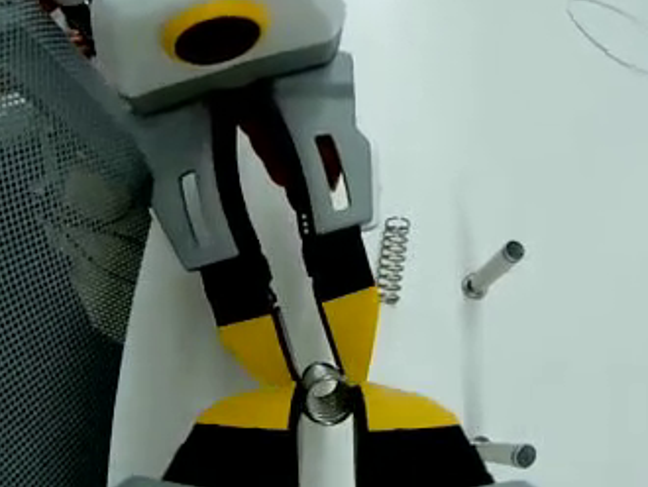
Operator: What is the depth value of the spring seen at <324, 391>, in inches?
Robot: 4.8
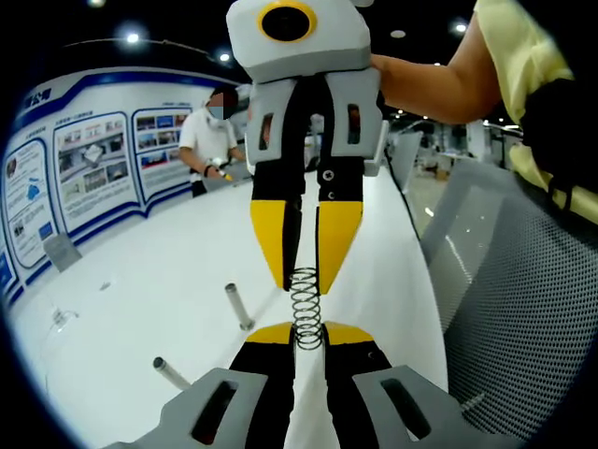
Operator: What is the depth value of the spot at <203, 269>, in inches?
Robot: 12.5
